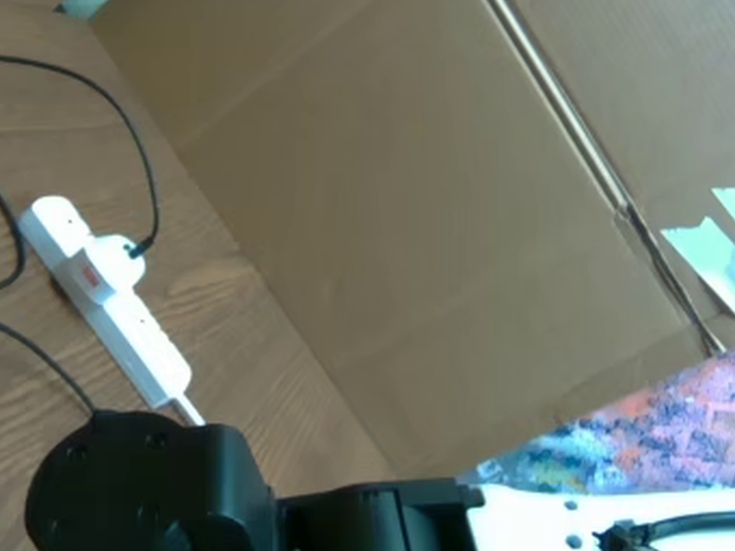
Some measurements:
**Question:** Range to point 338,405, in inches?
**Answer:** 37.8 inches

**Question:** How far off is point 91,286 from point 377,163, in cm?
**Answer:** 45.7 centimetres

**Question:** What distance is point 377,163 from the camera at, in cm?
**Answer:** 91.5 centimetres

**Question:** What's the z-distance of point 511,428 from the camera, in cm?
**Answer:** 96.1 centimetres

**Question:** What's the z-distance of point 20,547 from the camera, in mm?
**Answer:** 398 millimetres

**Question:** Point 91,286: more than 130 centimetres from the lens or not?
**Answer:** No

